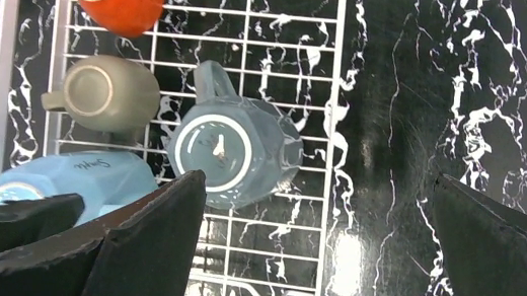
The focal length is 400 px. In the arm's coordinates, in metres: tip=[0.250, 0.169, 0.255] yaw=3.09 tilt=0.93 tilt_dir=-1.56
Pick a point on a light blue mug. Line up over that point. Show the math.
Light blue mug: pixel (245, 143)
Spot straight below the gripper: (341, 165)
Offset right in the image ≈ -0.051 m
Offset up in the image ≈ 0.017 m
Image right, in the arm's axes = (cos(yaw), sin(yaw)) = (cos(3.09), sin(3.09)) = (-0.999, 0.052)
Image up, in the arm's axes = (-sin(yaw), cos(yaw)) = (-0.052, -0.999)
Move = offset right × image right + offset up × image up = -0.051 × (-0.999, 0.052) + 0.017 × (-0.052, -0.999) = (0.050, -0.020) m
Goal = tip + move = (0.250, 0.169) + (0.050, -0.020) = (0.300, 0.149) m
Length of the move = √(0.050² + (-0.020)²) = 0.054 m
Lined up already (within 0.02 m)? 0.054 ≥ 0.02, so no
